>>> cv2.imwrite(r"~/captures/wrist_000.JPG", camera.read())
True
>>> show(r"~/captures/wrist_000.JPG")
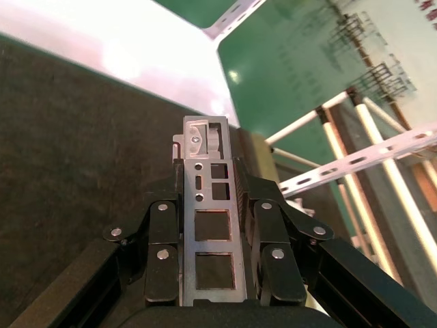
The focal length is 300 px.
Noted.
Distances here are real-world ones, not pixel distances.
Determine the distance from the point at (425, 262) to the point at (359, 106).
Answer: 47.0 cm
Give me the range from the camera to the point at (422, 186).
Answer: 135.2 cm
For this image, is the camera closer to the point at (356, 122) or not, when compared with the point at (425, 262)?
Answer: No
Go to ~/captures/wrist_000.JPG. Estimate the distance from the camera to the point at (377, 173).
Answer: 87.3 cm
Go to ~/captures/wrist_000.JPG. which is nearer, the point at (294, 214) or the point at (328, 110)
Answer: The point at (294, 214)
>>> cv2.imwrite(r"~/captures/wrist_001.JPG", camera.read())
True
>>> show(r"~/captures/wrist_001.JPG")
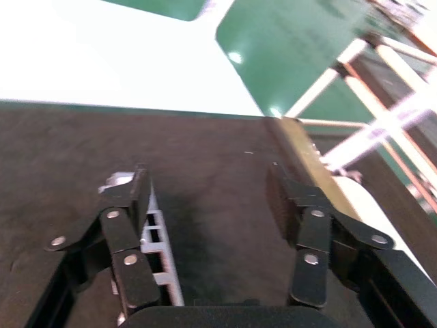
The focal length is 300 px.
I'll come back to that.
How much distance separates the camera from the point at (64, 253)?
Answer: 9.3 cm
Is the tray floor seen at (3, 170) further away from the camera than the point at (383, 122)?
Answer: No
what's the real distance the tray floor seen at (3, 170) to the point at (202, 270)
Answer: 15.3 cm
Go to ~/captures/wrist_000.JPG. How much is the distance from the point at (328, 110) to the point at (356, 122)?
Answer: 9.3 cm
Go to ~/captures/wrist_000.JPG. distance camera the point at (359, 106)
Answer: 96.6 cm
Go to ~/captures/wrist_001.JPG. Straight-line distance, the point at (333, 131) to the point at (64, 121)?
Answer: 130.2 cm
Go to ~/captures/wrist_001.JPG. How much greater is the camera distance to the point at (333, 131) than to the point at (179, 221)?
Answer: 112.8 cm
